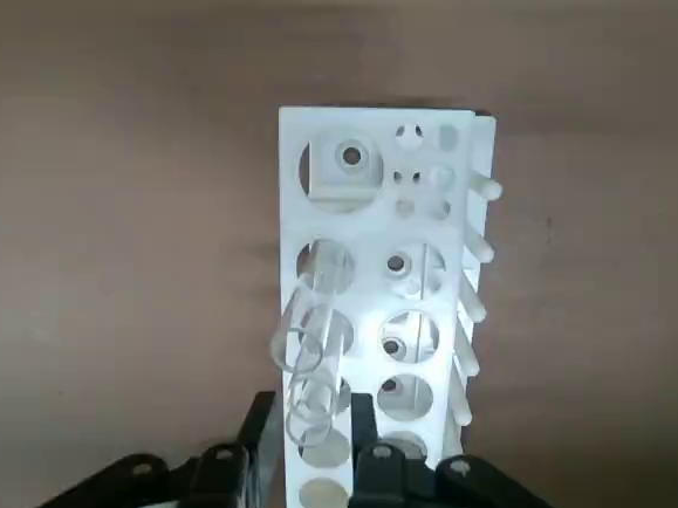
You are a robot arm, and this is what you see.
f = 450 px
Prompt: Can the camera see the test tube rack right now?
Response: yep

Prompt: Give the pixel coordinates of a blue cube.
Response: blue cube not visible

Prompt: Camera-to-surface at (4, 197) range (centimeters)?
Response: 27.2 cm

